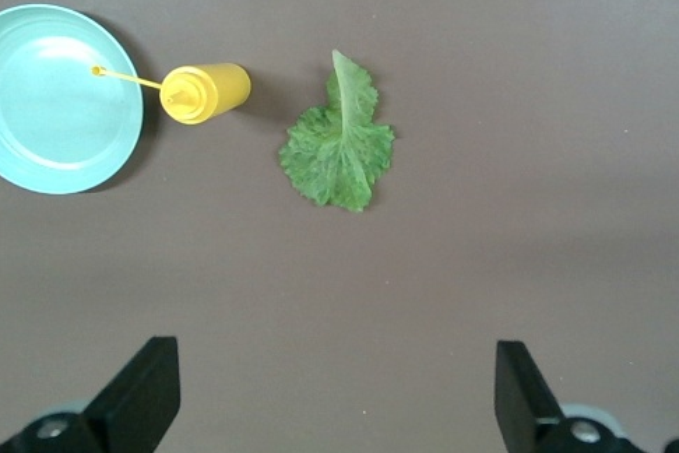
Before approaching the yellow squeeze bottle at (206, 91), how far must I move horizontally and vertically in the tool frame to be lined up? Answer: Left 5.0 inches / up 3.1 inches
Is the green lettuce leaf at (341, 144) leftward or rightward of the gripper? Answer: Left
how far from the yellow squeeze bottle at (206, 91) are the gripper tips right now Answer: 12.9 inches
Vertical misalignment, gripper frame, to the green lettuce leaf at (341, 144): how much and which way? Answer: Up 0.9 inches
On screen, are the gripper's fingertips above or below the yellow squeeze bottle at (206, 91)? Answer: Below
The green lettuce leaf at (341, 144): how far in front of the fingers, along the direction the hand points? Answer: 16.5 inches
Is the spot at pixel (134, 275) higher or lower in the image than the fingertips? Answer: Higher
